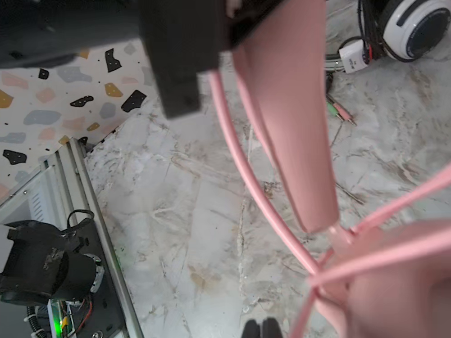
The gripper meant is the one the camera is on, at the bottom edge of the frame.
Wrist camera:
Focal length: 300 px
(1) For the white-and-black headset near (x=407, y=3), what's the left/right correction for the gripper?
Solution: 19.2 cm right.
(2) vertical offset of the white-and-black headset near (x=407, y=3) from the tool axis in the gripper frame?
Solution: 8.3 cm up.
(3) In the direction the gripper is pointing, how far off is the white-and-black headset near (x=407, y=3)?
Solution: About 36.6 cm.
